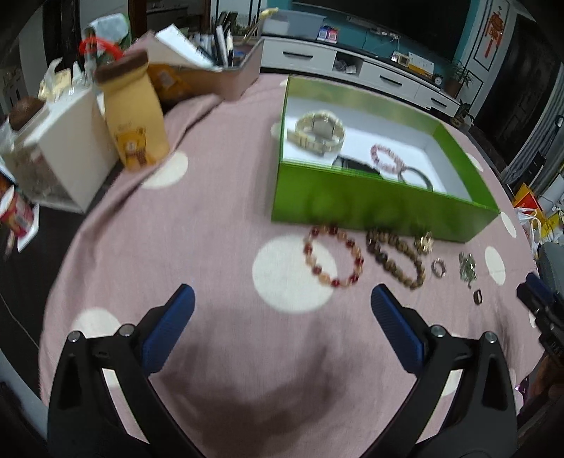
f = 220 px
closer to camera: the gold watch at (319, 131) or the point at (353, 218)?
The point at (353, 218).
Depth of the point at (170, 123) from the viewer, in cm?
26.2 cm.
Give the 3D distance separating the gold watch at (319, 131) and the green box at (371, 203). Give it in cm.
16.1 cm.
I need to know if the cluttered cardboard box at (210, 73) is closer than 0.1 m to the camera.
No.
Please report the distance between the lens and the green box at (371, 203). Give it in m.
0.173 m.
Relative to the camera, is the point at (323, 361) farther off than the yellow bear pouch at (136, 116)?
No.
